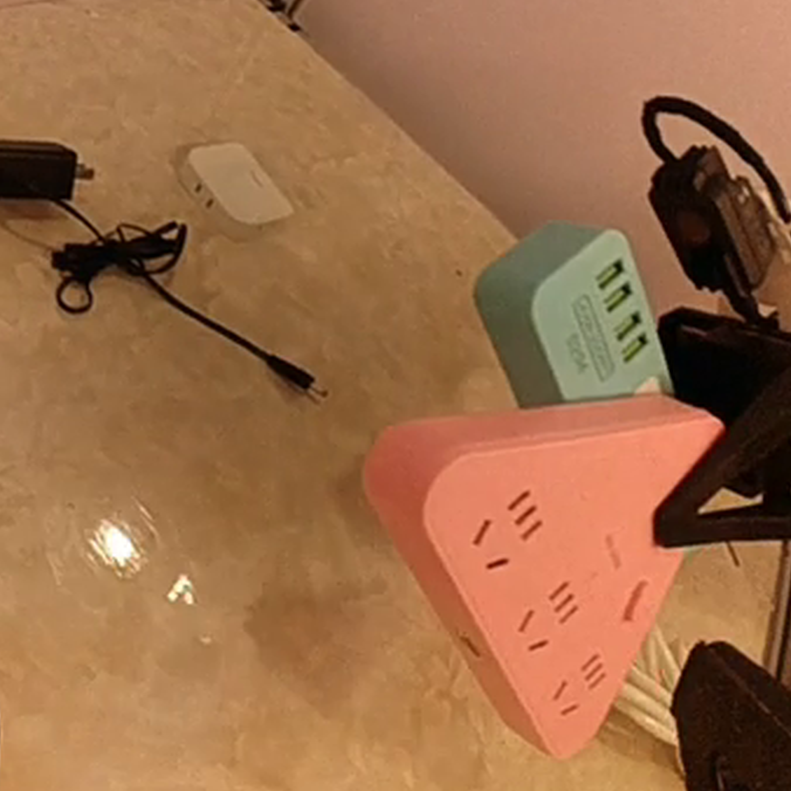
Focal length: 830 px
<question>Tearing strips off a print of this image starting at its bottom, which of the teal power strip near (569, 324) or the pink block near (513, 511) is torn away first?</question>
<answer>the pink block</answer>
<question>Would a sideways shift to the camera's right take the gripper away from or toward the pink block near (513, 511)?</question>
<answer>toward</answer>
